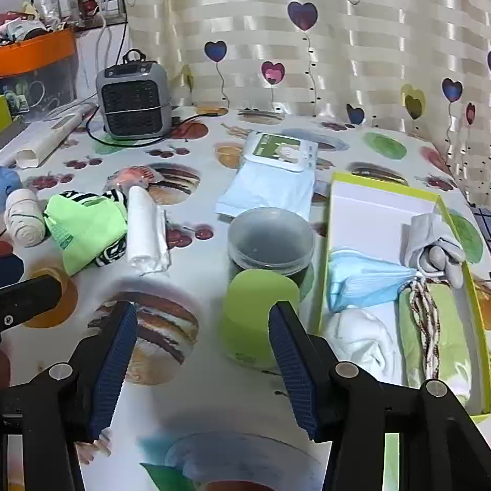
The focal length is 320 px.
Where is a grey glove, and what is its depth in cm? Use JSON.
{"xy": [432, 249], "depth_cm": 23.7}
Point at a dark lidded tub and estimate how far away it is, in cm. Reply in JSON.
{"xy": [272, 246], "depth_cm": 23.5}
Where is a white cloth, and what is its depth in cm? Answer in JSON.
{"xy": [362, 342], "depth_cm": 17.0}
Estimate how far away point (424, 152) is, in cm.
47.0
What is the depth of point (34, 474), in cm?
4.2
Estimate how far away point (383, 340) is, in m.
0.168
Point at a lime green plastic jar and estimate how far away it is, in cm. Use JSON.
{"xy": [256, 316], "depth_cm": 18.8}
